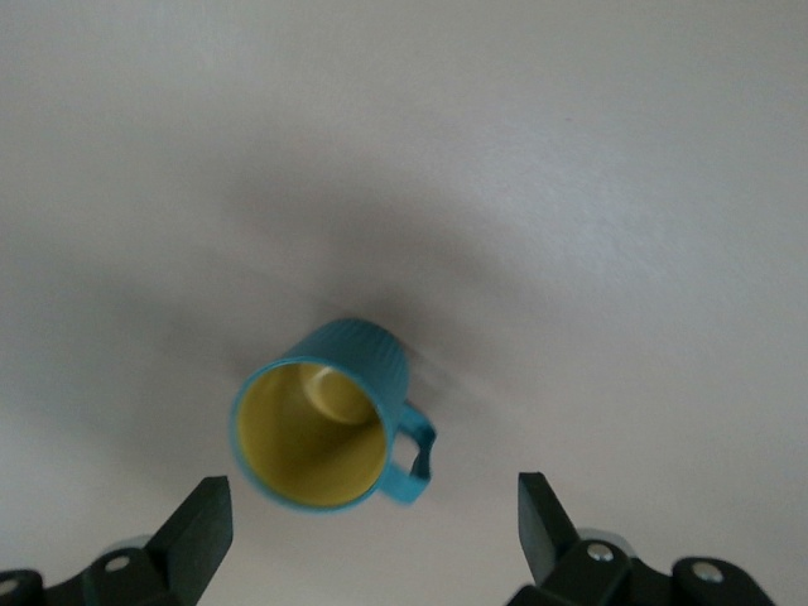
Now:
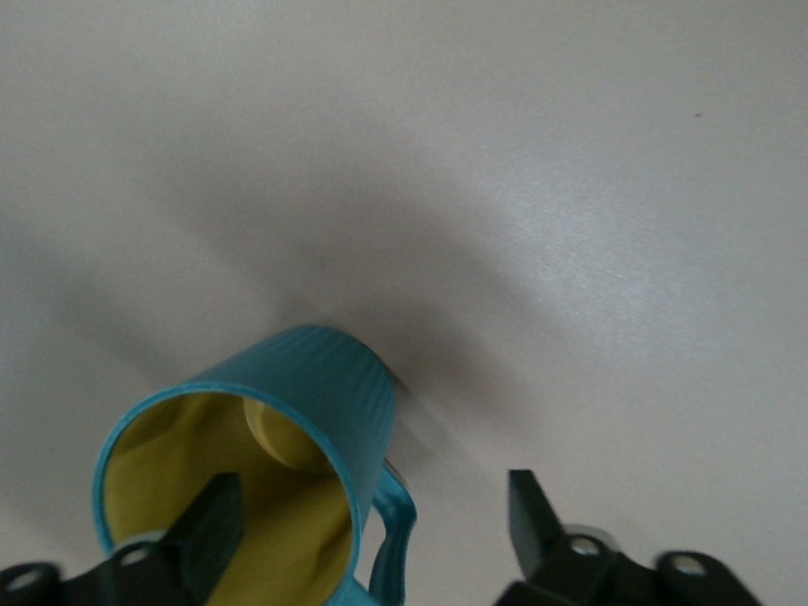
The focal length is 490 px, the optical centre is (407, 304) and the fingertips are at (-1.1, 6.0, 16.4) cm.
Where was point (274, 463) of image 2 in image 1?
[326, 419]
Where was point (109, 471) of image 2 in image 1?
[238, 423]
